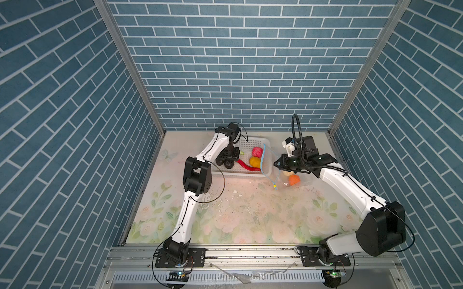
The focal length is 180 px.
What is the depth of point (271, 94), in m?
1.044
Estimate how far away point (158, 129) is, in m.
1.219
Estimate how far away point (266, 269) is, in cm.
72.8
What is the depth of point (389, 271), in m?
0.732
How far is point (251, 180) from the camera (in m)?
0.995
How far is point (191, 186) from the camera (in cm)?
65.5
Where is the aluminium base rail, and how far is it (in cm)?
(126, 267), 73.6 cm
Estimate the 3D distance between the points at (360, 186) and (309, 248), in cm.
42.9
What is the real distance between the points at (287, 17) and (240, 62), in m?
0.277
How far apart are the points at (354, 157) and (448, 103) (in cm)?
51.0
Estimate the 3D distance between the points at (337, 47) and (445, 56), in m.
0.389
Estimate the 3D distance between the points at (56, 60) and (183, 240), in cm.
71.2
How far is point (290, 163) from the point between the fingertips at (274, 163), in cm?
12.4
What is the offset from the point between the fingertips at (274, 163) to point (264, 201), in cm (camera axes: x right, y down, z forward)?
-3.4, 20.1, 7.9
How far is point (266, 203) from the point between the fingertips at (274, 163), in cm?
22.4
